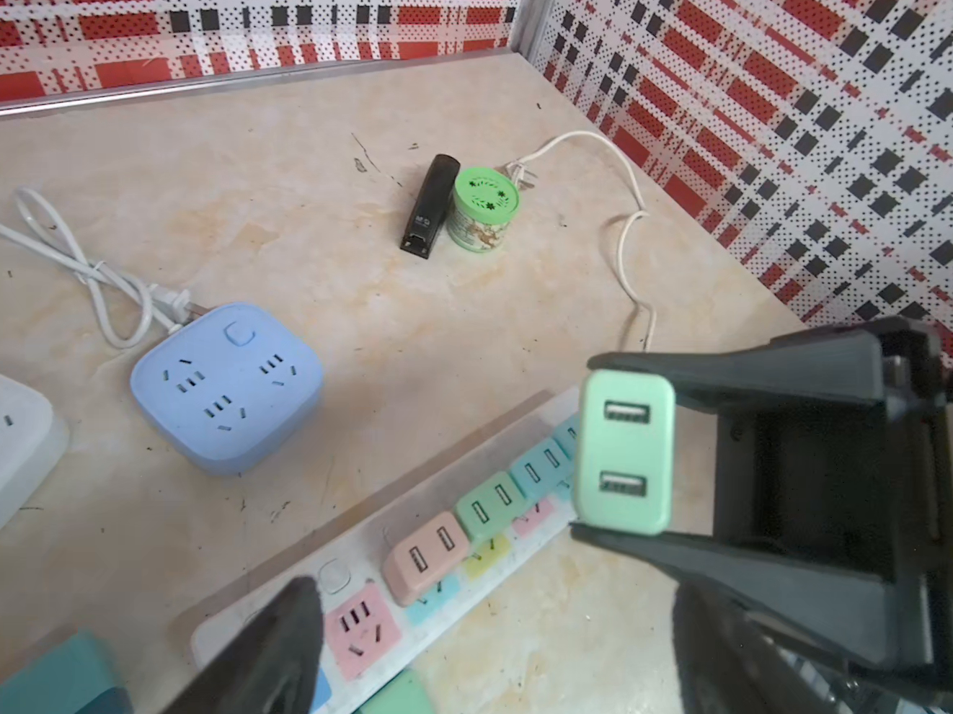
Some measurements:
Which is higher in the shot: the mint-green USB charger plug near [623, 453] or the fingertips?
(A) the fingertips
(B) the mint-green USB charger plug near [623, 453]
B
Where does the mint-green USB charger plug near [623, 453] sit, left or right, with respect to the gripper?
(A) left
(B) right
B
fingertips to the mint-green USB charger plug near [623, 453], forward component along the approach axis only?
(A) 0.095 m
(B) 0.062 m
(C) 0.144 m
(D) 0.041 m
D
